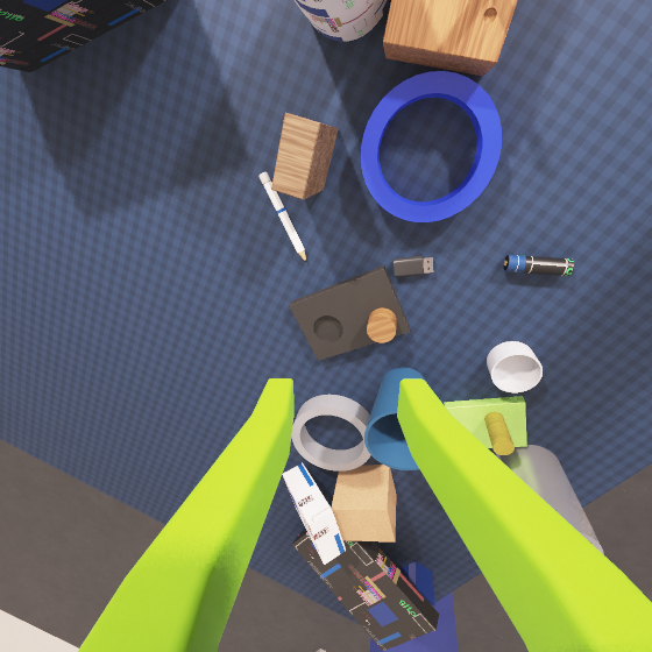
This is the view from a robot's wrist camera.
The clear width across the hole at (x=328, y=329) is 31 millimeters.
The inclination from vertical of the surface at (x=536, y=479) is 0°.
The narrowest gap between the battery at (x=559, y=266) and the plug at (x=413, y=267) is 58 millimeters.
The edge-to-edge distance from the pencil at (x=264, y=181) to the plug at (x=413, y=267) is 82 millimeters.
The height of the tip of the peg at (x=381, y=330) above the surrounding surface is 20 millimeters.
